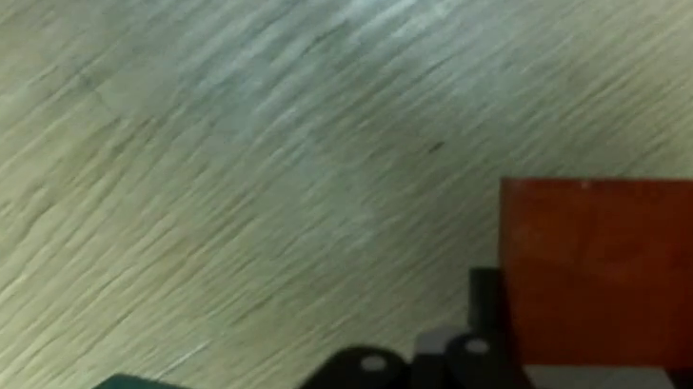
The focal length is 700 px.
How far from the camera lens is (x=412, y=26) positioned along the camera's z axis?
204 mm

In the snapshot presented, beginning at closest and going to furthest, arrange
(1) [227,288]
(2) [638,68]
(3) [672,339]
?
(3) [672,339] → (2) [638,68] → (1) [227,288]

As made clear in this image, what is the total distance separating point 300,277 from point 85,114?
78 millimetres

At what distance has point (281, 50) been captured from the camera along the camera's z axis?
0.689 ft

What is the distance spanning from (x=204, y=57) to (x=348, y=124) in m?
0.046

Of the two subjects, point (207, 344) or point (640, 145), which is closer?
point (640, 145)

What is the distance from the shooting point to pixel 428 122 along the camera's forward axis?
0.673ft

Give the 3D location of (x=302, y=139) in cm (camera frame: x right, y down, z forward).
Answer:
(-1.2, -1.6, 21.1)

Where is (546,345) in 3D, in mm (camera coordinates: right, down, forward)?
(42, 32, 140)

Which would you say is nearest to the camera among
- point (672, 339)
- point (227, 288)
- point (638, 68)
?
point (672, 339)

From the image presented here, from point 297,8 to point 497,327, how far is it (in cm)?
11.7

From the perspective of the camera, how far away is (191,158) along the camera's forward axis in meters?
0.215

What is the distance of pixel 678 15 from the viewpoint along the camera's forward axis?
193mm

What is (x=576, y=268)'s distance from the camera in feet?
0.459

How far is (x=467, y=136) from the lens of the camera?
0.668 feet

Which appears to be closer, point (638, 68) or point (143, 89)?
point (638, 68)

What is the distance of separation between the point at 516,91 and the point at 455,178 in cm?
3.1

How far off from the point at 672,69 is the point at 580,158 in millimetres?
36

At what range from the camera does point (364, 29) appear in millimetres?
206

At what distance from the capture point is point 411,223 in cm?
20.7

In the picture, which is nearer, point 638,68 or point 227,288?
point 638,68

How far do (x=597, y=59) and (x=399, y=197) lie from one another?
0.070m

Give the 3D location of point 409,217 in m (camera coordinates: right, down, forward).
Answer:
(0.019, 0.007, 0.207)
